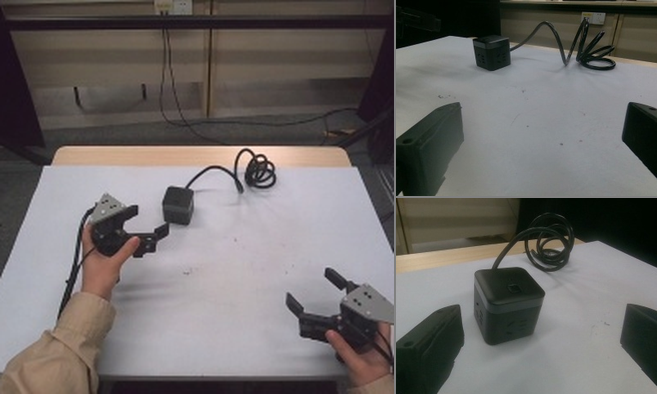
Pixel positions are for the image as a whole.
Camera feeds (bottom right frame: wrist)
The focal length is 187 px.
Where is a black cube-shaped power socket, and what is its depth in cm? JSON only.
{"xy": [508, 303], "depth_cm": 16.6}
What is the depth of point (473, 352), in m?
0.184
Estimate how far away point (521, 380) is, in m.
0.170
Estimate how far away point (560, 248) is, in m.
0.454
